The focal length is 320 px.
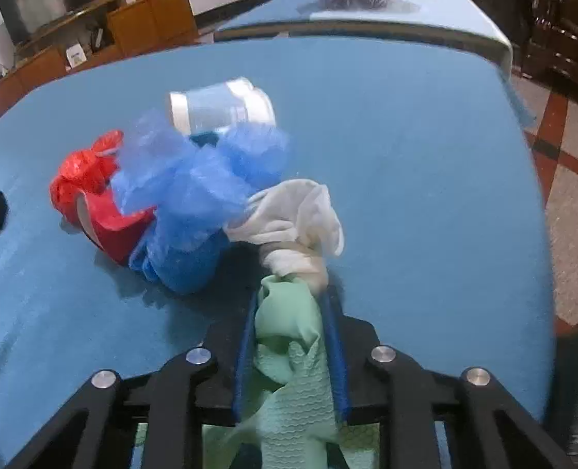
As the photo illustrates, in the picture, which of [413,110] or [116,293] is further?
[413,110]

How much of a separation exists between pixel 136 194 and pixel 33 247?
19.3 centimetres

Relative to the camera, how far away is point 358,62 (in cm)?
31.6

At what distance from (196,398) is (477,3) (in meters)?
2.266

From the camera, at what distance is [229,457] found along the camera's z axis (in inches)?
3.86

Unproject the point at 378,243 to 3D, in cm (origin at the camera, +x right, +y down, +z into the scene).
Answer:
(4.6, 0.5, 16.1)

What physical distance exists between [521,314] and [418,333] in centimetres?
5.5

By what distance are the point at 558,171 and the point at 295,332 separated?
1.190 m

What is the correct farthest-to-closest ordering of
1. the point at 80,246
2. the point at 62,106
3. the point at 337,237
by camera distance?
the point at 62,106, the point at 80,246, the point at 337,237

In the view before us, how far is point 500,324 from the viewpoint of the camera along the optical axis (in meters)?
0.119

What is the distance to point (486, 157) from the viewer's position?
7.46 inches

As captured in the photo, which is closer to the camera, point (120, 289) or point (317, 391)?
point (317, 391)

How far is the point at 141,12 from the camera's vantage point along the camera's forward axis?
6.539 ft

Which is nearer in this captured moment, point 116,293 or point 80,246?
point 116,293

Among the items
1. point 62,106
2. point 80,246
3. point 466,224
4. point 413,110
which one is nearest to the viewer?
point 466,224

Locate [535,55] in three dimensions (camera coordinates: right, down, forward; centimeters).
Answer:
(134.6, -93.7, 111.0)

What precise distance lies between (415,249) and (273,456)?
11.7 centimetres

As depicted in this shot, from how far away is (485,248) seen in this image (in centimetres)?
14.6

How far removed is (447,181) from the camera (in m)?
0.180

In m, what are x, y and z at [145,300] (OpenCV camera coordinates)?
(-0.080, 0.038, 0.162)

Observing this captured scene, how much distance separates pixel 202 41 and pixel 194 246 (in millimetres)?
2921

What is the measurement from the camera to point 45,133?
1.248ft

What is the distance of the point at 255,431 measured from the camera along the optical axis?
0.318 ft
